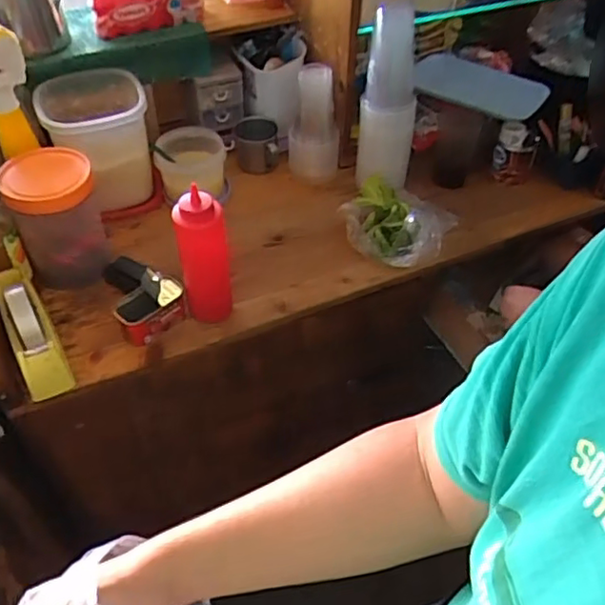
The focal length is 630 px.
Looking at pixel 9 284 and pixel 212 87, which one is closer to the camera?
pixel 9 284

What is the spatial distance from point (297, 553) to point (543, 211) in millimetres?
851

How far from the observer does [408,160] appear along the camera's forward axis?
110.1cm

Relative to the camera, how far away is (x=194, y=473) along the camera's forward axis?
1.13 m

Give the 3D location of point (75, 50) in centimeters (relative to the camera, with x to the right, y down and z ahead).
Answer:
(-38.9, -43.2, 106.8)

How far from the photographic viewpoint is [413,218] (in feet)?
3.14

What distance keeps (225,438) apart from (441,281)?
47.3 centimetres

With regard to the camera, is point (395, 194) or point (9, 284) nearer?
point (9, 284)

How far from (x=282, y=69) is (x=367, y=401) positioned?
641 millimetres

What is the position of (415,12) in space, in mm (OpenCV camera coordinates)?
(181, -462, 993)

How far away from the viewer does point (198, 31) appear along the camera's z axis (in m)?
1.14

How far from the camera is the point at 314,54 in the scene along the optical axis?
116.9cm

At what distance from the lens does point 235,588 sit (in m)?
0.47

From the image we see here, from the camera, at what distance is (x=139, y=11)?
1064mm

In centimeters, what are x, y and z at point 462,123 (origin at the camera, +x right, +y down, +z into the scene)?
(29.2, -32.7, 113.8)

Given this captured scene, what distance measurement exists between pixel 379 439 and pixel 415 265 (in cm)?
55.9

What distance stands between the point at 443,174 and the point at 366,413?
475 mm

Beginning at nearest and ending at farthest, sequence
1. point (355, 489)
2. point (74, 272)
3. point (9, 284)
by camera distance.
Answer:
point (355, 489), point (9, 284), point (74, 272)

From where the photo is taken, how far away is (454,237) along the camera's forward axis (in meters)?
1.06

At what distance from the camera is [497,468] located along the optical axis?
0.37m

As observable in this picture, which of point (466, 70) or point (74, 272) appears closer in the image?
point (74, 272)

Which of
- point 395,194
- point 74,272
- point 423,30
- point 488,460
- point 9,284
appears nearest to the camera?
point 488,460

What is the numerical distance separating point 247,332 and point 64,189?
1.075ft
